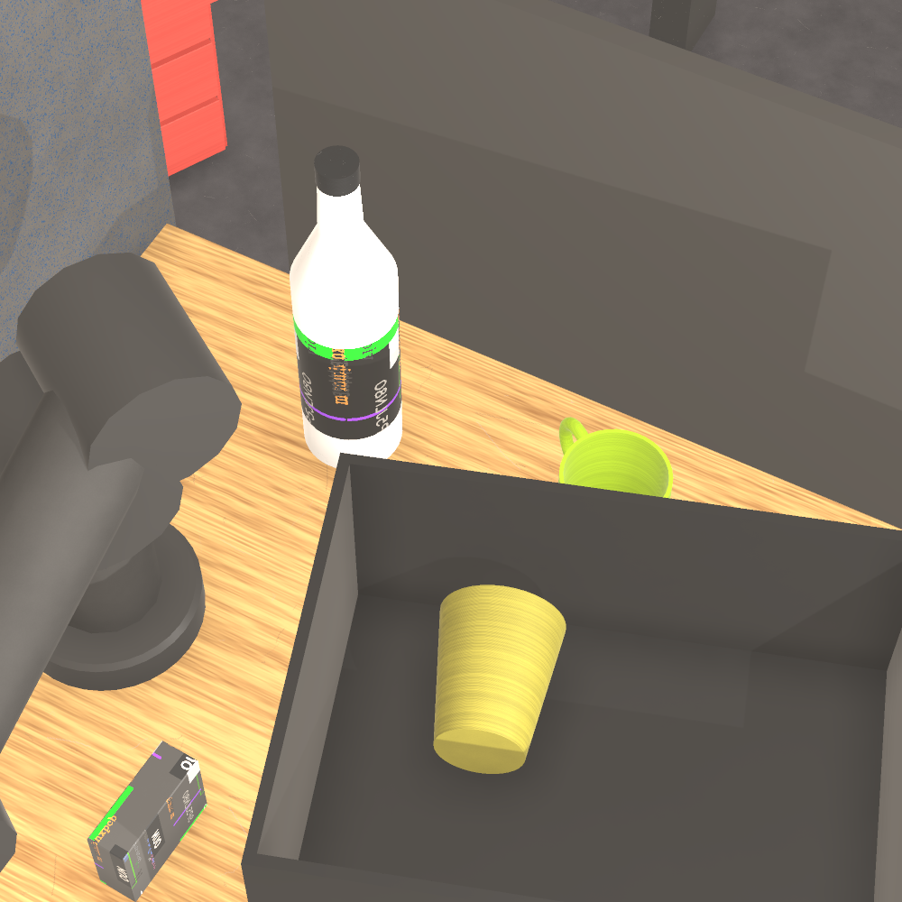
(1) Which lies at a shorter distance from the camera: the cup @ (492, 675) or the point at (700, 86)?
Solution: the cup @ (492, 675)
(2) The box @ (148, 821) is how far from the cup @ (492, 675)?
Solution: approx. 0.25 metres
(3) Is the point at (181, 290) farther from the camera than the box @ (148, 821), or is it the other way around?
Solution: the point at (181, 290)
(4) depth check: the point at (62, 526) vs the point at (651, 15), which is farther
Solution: the point at (651, 15)
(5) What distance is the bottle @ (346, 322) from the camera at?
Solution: approx. 1.47 metres
